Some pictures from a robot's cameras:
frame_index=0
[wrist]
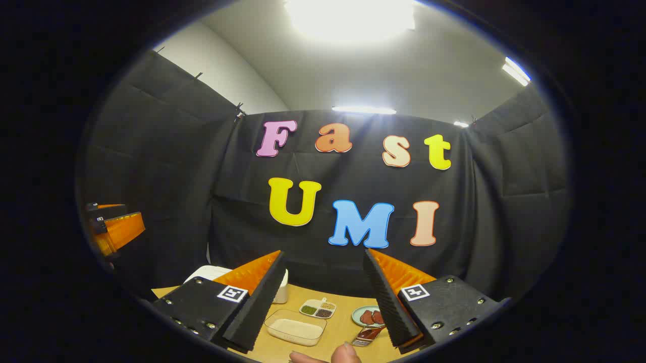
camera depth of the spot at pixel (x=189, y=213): 34.2 inches
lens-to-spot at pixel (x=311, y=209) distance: 35.8 inches
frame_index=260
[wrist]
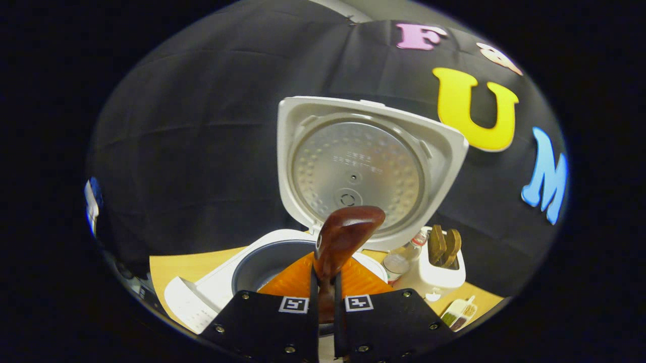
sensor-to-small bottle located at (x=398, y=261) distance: 9.4 inches
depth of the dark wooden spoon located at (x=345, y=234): 2.9 inches
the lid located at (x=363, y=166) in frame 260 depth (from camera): 7.2 inches
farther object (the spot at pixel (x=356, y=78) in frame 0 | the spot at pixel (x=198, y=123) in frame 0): The spot at pixel (x=356, y=78) in frame 0
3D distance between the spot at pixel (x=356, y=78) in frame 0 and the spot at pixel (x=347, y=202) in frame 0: 93.0 inches
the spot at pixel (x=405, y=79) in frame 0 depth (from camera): 68.1 inches
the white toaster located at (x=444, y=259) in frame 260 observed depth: 8.1 inches
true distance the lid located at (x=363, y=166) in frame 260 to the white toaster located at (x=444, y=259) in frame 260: 10.1 inches
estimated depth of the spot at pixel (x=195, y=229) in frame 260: 29.4 inches
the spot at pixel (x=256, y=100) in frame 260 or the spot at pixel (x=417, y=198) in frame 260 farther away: The spot at pixel (x=256, y=100) in frame 260
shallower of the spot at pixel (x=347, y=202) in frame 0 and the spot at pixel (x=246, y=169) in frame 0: The spot at pixel (x=347, y=202) in frame 0
